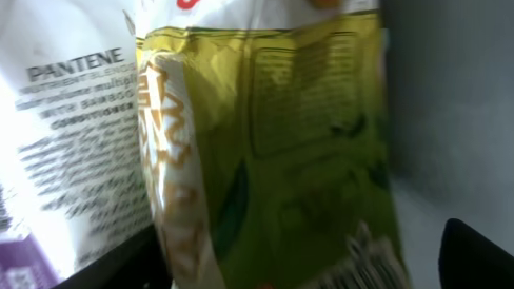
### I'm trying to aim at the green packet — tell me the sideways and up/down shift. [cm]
left 0; up 2

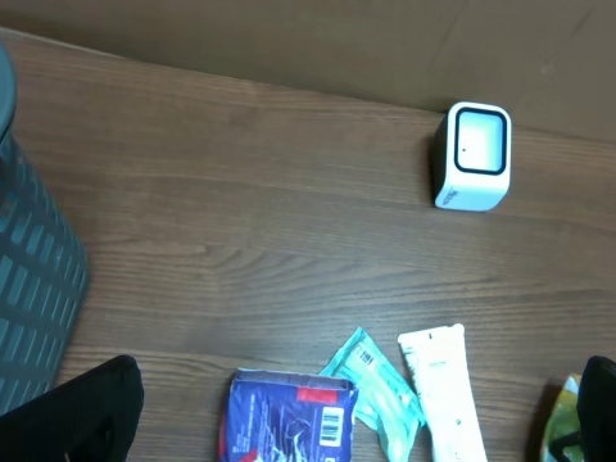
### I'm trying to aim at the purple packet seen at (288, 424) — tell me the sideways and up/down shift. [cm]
left 6; down 25

